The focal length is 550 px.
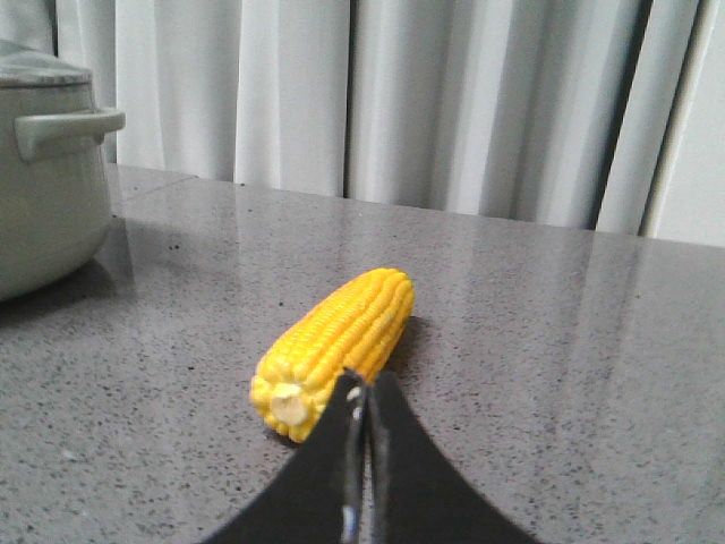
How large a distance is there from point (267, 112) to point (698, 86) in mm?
478

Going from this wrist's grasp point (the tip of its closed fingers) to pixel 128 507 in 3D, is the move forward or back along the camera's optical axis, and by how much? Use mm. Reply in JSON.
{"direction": "forward", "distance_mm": 100}

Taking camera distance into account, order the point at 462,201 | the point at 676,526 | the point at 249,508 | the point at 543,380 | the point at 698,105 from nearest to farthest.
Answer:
the point at 249,508 → the point at 676,526 → the point at 543,380 → the point at 698,105 → the point at 462,201

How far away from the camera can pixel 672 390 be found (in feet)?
1.071

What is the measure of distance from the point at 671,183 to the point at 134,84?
663 millimetres

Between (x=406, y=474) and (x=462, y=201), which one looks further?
(x=462, y=201)

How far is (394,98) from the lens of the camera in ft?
2.135

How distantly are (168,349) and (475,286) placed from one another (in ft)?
0.799

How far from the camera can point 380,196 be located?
0.695 m

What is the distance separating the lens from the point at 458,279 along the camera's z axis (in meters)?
0.468

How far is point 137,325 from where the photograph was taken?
13.86 inches

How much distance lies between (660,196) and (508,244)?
0.197 metres

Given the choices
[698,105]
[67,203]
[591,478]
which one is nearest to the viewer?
[591,478]

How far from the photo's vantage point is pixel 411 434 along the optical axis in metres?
0.088

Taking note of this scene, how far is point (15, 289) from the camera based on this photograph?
346 mm

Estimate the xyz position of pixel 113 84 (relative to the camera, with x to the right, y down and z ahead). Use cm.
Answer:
(-34.0, -23.6, 75.1)

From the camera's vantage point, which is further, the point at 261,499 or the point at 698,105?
the point at 698,105

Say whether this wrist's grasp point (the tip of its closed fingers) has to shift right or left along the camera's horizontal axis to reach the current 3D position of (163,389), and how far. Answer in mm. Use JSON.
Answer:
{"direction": "left", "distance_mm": 107}

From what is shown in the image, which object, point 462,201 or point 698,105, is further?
point 462,201

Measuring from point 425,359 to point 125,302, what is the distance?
20.8cm

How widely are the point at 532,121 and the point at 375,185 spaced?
20.0cm

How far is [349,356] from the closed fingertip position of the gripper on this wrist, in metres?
0.141

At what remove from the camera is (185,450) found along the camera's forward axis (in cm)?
24.9

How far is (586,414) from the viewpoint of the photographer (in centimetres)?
29.8

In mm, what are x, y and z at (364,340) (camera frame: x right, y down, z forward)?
(-1, 40, 274)

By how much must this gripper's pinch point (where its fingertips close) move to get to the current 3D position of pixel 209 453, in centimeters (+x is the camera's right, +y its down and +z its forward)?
(-7.1, 5.4, 13.1)

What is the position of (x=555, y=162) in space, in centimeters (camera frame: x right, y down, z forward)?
(22.0, -11.4, 65.0)
